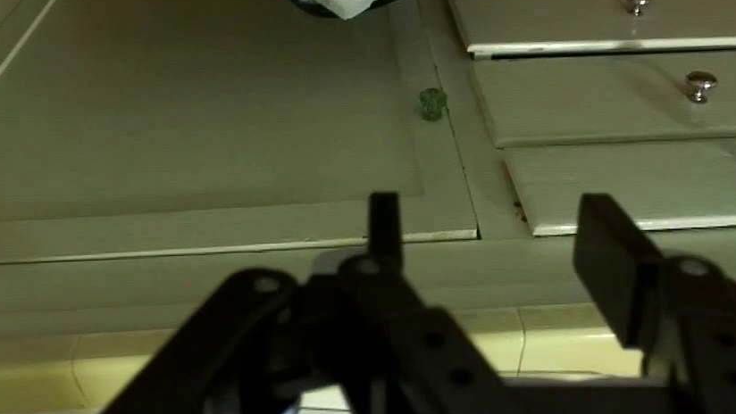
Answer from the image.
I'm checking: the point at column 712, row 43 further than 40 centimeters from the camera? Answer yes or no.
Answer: Yes
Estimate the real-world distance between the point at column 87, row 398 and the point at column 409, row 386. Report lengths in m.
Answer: 0.415 meters
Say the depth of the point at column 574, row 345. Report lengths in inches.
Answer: 17.8 inches
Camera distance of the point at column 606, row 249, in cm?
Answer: 14.9 centimeters
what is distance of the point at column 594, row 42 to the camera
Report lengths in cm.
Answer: 73.1 centimeters
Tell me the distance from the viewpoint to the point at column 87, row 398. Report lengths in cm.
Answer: 44.3 centimeters
